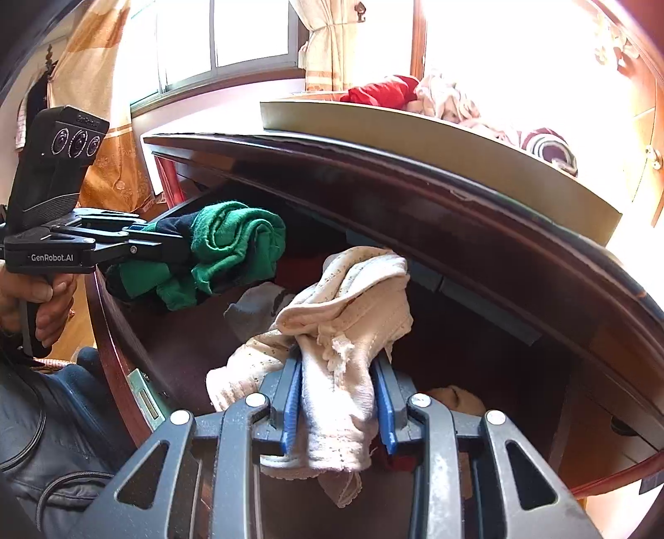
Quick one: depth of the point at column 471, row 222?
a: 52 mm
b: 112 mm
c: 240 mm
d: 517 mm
b
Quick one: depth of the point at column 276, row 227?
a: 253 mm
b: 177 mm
b
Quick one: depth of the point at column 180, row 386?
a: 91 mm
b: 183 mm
b
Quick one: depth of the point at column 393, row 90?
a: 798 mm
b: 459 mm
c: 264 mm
c
